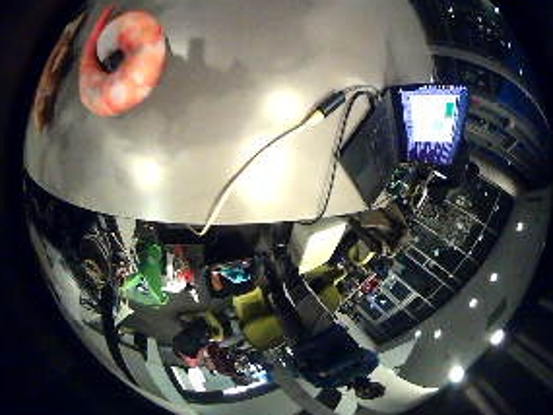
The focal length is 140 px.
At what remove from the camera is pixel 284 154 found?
22.3 centimetres

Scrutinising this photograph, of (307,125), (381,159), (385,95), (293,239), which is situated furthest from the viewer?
(293,239)

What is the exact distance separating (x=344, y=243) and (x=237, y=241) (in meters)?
1.821

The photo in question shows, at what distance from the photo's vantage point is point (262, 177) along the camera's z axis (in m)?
0.231

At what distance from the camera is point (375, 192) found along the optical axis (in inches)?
18.11

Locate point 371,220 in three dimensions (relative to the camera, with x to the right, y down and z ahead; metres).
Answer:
(0.860, 0.152, 1.189)

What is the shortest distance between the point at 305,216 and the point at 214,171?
0.758ft

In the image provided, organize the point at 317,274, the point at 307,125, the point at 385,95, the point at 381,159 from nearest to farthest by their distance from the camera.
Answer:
the point at 307,125, the point at 385,95, the point at 381,159, the point at 317,274

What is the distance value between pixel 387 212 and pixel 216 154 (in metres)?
1.448

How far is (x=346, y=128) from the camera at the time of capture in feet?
0.816

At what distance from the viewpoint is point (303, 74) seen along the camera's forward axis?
0.153 metres

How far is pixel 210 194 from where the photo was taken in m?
0.207

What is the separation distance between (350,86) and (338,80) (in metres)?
0.036

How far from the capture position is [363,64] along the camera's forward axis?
0.557 ft

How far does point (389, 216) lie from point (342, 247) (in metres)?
1.339

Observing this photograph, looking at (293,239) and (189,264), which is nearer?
(189,264)

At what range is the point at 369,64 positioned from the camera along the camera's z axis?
0.173 m

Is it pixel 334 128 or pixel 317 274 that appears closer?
pixel 334 128

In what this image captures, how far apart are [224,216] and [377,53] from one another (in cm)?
48.6

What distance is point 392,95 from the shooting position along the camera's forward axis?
23.0 centimetres

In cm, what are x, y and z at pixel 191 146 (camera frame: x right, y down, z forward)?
(-10.9, -7.1, 15.6)

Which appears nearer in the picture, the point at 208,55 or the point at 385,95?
the point at 208,55

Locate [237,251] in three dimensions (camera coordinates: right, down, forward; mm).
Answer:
(-311, 359, 1169)
